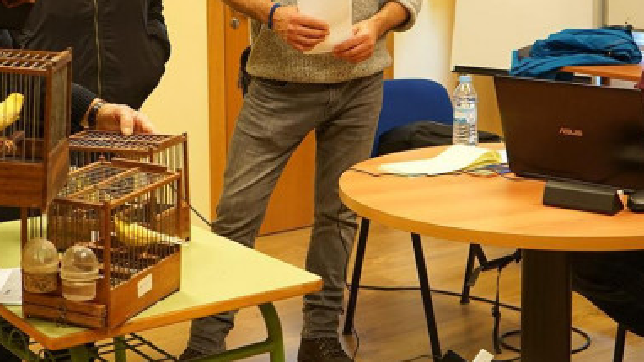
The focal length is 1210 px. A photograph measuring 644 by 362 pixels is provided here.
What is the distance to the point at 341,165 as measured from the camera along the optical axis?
11.8 ft

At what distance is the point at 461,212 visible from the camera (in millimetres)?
2573

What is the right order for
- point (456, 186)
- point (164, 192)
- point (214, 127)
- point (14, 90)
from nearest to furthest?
point (14, 90) → point (164, 192) → point (456, 186) → point (214, 127)

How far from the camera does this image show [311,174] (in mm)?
5473

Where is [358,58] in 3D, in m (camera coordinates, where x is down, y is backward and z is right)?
(-0.34, -3.35, 0.10)

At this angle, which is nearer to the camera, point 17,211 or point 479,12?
point 17,211

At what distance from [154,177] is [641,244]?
97 centimetres

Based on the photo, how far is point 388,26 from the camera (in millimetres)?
3476

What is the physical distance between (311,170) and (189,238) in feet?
10.4

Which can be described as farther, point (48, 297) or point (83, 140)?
point (83, 140)

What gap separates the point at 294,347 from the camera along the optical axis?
3.94 metres

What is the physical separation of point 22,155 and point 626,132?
1380mm

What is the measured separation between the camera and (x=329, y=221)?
3628 millimetres

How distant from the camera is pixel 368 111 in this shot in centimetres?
358

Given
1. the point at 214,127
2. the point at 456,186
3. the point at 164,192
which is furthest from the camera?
the point at 214,127

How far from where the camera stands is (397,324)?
419cm

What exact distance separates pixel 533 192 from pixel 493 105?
3.18 metres

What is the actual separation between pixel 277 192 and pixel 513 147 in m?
2.59

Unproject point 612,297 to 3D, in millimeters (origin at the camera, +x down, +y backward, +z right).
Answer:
(301, -3218, 757)

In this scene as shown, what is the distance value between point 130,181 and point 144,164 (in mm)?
92

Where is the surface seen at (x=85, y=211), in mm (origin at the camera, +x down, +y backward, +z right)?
(48, -1930, -377)

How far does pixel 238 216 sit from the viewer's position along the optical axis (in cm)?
347

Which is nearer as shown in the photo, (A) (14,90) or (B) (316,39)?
(A) (14,90)
